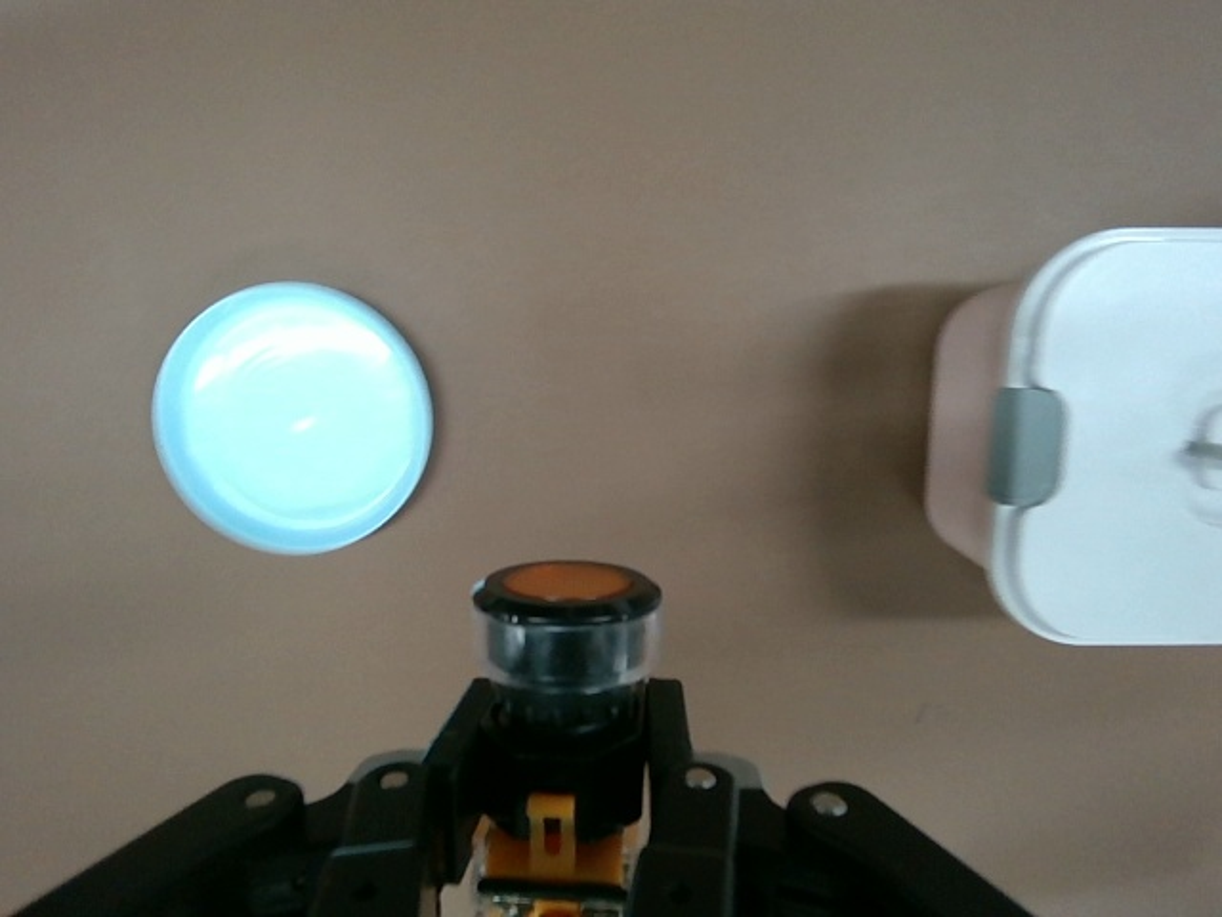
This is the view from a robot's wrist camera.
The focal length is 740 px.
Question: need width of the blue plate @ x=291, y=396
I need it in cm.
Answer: Probably around 19.0 centimeters.

